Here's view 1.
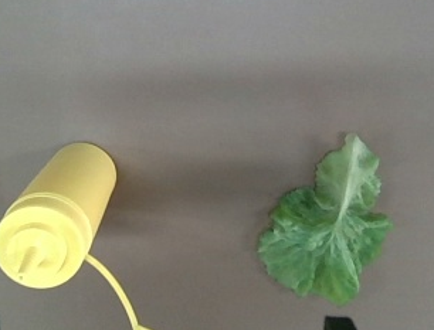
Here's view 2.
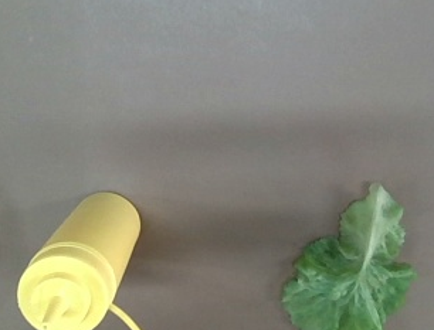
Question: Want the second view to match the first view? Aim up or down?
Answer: down

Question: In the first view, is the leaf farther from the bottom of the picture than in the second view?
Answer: yes

